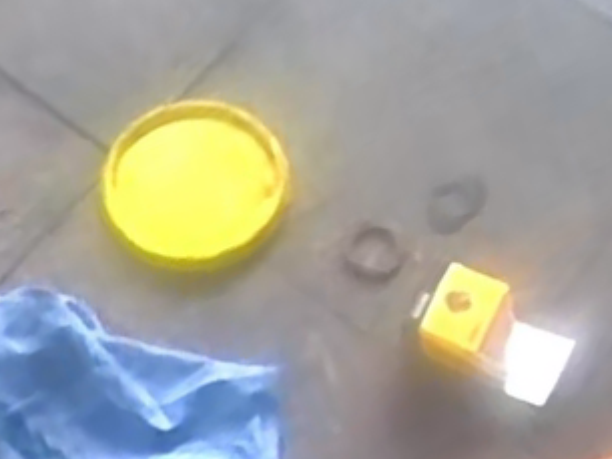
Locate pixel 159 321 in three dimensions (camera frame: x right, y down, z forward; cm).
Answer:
(-9.6, 6.1, 82.8)

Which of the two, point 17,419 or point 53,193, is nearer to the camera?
point 17,419

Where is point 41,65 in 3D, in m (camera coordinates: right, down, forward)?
(-0.186, -0.115, 0.899)

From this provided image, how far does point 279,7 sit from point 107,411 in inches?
12.82

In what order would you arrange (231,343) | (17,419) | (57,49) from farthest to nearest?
(57,49) → (231,343) → (17,419)

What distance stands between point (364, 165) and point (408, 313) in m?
0.12

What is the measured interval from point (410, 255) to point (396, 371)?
0.08 metres

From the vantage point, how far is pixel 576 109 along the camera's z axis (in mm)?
836

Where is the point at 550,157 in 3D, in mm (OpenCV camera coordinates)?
(162, -47, 836)

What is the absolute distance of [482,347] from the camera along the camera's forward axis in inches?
29.52

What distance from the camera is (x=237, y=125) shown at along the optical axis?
0.86 meters

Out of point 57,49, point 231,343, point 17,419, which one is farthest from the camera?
point 57,49

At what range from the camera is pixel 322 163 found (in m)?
0.85

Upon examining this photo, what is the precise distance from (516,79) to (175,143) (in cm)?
23.3

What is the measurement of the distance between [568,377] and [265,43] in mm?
318

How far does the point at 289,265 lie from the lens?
827mm

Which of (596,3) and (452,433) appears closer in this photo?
(452,433)

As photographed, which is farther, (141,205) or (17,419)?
(141,205)

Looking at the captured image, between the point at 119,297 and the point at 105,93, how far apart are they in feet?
0.49

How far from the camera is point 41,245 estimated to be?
83.2cm

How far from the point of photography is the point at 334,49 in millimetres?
887

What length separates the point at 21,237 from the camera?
0.84 metres

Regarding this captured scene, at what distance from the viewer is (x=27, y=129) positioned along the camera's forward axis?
0.87 m
